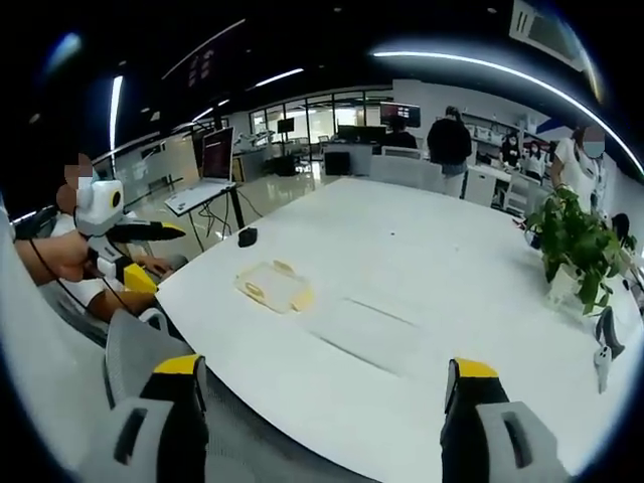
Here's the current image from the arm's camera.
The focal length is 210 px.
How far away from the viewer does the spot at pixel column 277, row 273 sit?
51.4 cm
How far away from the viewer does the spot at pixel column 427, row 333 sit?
33.7 cm
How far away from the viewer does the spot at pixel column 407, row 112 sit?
220.6 cm
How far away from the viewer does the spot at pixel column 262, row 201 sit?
321.3 cm
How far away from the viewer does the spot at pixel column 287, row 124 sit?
411.3 cm
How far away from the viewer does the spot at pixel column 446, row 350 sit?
29.9 cm
